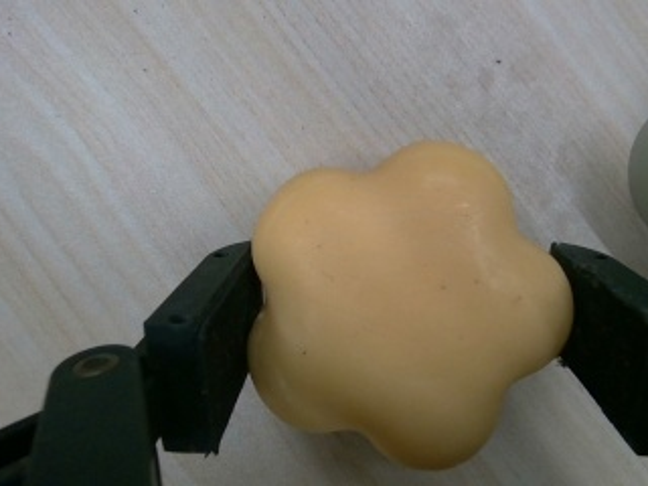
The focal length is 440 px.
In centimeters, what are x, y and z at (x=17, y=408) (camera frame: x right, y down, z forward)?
(-7.7, 4.2, 11.8)

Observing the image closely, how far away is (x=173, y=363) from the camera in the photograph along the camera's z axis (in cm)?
6.7

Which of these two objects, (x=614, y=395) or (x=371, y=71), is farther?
(x=371, y=71)

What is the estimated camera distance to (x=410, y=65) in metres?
0.111

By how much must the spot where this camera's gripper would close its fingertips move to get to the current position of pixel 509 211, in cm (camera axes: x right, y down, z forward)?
(1.4, -1.2, -3.4)

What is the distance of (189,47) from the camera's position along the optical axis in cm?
11.4

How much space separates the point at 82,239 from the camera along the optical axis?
0.116 m

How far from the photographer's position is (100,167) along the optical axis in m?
0.116

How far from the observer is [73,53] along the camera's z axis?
0.115 metres

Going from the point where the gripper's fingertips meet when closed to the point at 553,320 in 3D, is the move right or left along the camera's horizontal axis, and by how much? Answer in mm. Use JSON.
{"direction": "right", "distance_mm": 21}

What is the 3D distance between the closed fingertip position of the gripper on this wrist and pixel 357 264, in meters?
0.040

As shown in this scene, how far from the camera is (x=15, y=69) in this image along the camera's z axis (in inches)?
4.58

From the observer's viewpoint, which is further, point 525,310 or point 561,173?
point 561,173

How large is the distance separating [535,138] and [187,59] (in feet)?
0.299

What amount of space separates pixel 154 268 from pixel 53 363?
35 mm

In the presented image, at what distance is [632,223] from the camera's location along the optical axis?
0.108 metres

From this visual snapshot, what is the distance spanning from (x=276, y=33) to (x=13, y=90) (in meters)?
0.067

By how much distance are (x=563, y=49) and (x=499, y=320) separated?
0.081 meters

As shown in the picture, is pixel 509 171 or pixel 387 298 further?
pixel 509 171

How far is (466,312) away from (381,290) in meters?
0.015

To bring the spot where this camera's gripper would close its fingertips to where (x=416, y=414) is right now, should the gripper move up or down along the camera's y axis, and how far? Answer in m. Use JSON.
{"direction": "down", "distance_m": 0.021}

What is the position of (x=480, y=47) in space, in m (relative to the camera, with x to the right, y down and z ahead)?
(0.040, -0.050, 0.110)

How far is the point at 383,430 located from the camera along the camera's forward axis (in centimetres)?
7.0

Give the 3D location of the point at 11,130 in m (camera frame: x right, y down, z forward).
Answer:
(-0.078, -0.028, 0.117)

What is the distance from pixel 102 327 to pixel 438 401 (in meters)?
0.088
